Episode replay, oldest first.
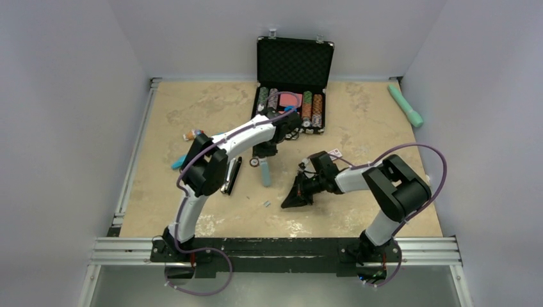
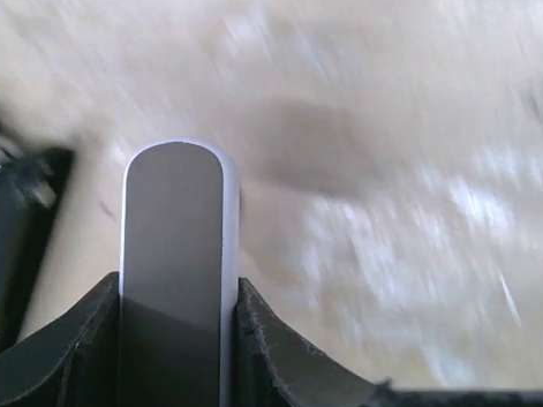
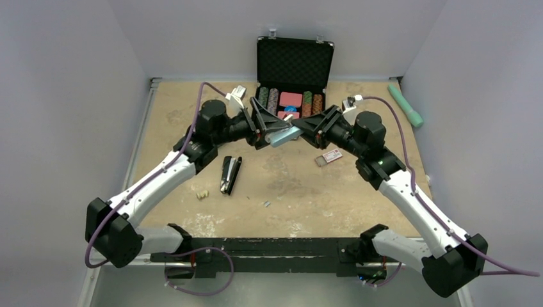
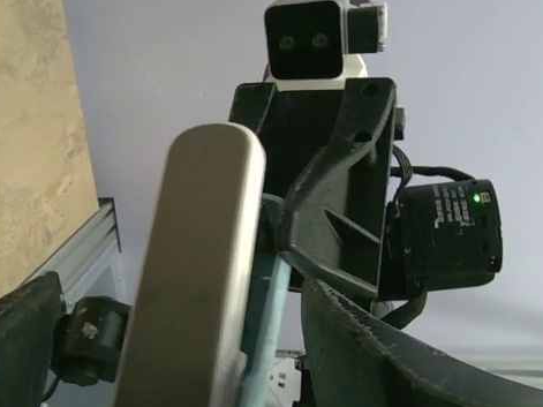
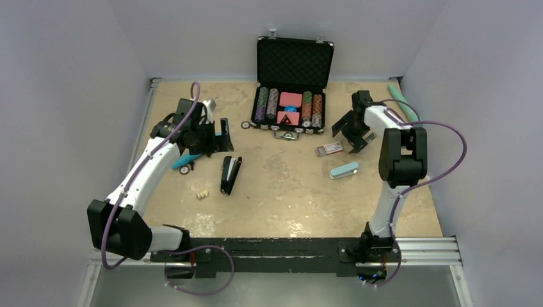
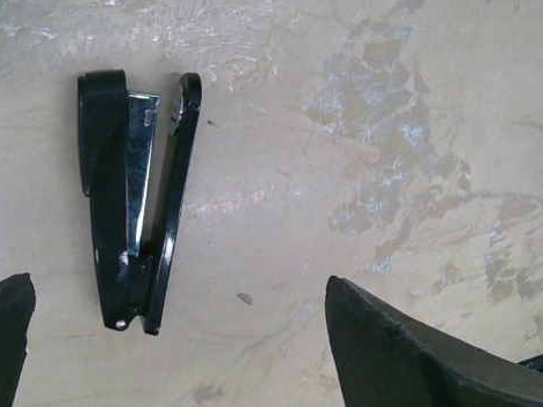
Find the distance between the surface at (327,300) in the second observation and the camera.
201 mm

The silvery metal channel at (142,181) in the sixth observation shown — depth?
263 mm

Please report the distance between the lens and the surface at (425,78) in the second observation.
163 mm

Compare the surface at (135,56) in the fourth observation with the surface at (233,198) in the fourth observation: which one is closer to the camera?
the surface at (233,198) in the fourth observation

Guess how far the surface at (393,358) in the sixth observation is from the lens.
100 mm

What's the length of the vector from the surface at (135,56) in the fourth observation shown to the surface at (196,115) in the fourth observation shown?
120 mm

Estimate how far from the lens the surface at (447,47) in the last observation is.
360 mm

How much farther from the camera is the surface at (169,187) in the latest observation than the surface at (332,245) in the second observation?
77 mm

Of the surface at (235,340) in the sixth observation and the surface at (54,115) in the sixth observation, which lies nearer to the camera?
the surface at (54,115) in the sixth observation

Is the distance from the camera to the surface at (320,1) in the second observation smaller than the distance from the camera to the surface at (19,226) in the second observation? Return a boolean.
true

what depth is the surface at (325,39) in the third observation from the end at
267 mm

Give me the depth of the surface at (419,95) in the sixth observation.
362 mm

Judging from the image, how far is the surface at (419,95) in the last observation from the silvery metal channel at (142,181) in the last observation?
208 mm

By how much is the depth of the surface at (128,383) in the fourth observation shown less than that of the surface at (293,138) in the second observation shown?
60 mm

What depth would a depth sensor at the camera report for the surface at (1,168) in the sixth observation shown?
252 mm

